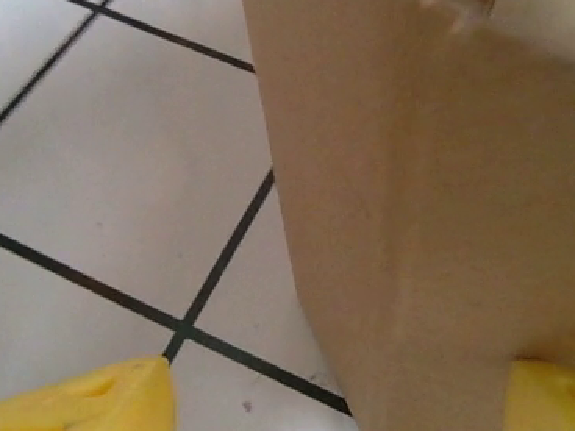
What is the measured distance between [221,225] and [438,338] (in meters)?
0.122

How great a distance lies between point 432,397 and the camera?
0.394 ft

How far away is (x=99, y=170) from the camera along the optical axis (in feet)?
0.721

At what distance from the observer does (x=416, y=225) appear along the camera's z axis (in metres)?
0.076

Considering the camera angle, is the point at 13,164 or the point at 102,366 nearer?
the point at 102,366

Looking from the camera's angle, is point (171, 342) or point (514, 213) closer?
point (514, 213)

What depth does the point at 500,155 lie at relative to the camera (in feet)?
0.196

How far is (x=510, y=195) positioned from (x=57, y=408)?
0.060m

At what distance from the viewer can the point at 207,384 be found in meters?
0.187

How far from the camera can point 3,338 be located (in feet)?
0.637

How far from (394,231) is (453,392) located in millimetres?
46

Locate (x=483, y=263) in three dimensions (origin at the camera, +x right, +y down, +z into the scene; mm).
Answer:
(24, 6, 76)

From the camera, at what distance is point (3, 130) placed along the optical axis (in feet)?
0.745

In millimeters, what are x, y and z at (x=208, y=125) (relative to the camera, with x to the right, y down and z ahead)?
(-29, -33, 228)

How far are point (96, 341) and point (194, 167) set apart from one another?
65 millimetres

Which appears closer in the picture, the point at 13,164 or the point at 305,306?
the point at 305,306

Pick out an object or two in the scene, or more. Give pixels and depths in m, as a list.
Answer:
- cardboard (505, 213): 0.067 m

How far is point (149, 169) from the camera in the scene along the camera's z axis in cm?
22.0
